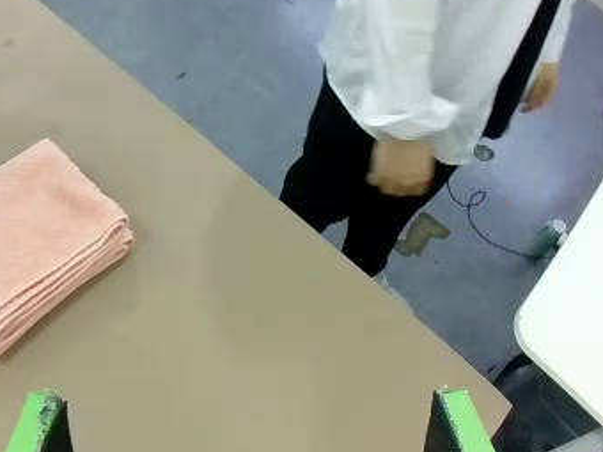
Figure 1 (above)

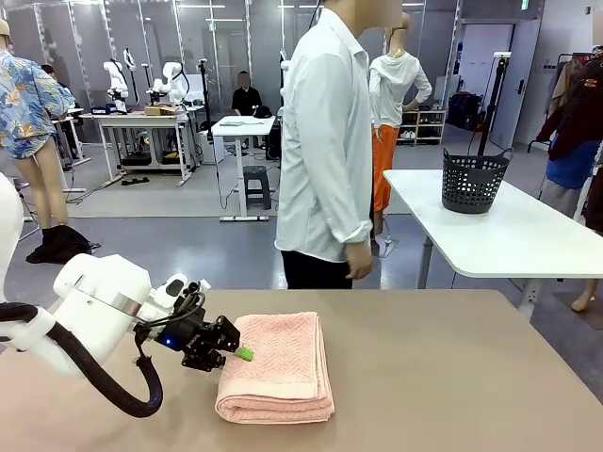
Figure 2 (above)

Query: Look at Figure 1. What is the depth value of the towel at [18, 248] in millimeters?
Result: 713 millimeters.
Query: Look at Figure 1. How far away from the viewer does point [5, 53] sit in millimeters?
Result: 934 millimeters.
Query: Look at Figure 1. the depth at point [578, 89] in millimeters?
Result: 2612 millimeters.
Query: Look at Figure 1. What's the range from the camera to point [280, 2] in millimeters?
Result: 2483 millimeters.
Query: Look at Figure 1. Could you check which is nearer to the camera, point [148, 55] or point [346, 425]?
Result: Point [346, 425].
